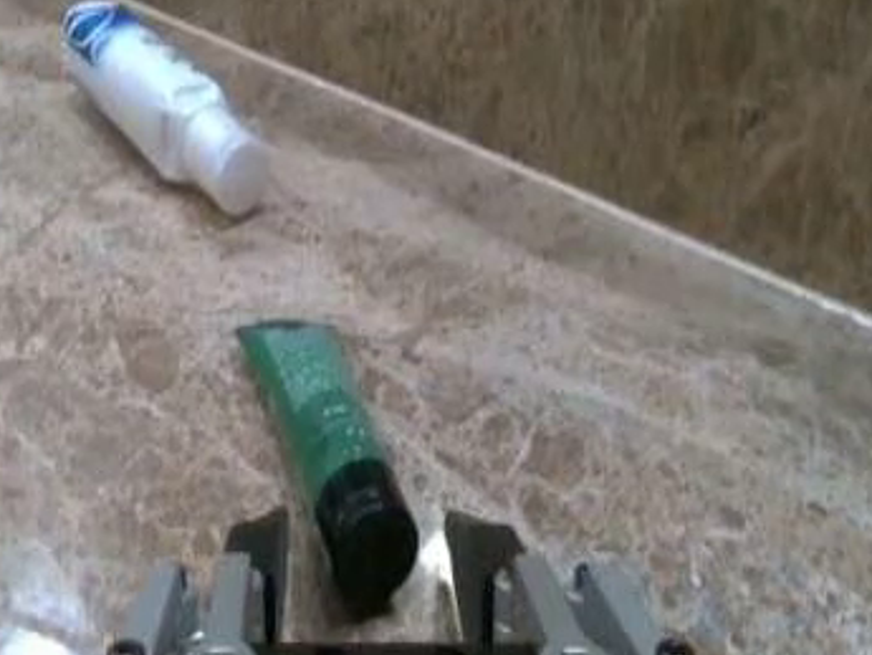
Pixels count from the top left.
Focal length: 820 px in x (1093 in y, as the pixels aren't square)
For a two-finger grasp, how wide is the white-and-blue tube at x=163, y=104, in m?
0.044 metres
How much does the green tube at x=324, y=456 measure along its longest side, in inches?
3.3 inches
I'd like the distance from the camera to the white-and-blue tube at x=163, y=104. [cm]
35.6 centimetres
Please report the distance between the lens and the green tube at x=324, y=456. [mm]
221 millimetres
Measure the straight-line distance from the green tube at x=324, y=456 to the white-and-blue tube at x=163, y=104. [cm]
17.8 centimetres
